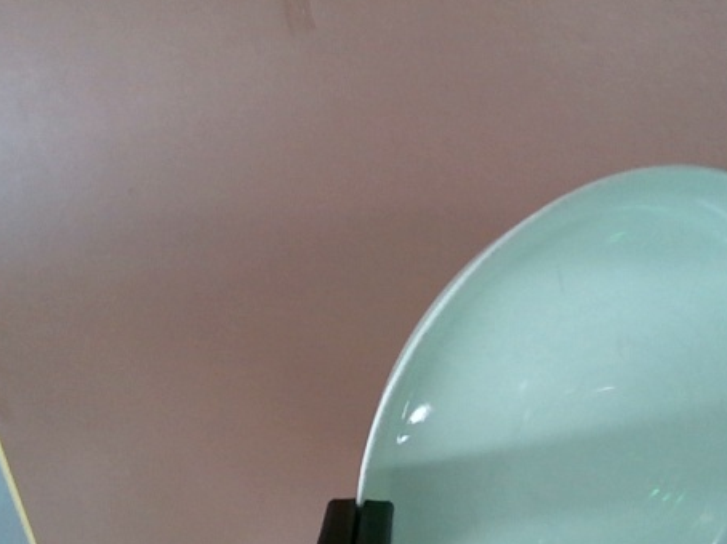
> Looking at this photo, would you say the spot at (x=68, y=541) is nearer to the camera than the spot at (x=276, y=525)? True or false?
False
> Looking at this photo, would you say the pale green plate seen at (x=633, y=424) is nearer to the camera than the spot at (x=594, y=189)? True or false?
False
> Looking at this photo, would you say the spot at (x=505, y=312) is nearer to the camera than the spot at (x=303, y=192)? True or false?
True
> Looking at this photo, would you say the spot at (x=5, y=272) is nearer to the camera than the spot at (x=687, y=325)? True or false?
False
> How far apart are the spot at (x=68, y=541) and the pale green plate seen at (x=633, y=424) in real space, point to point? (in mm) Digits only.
949
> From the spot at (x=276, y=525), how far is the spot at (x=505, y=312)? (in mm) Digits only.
522
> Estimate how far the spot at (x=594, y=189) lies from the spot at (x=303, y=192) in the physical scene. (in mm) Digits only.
333
